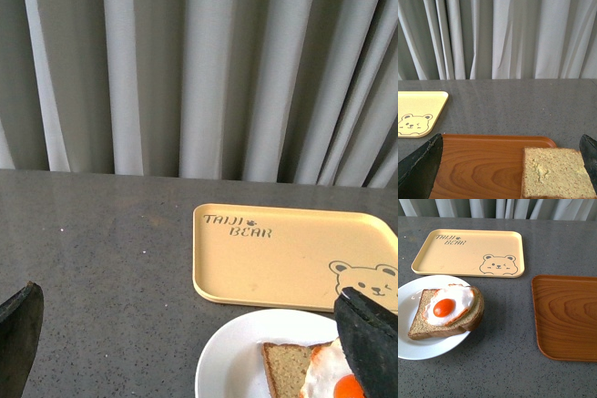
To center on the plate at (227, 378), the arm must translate right.
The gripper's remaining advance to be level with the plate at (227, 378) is 14.2 cm.
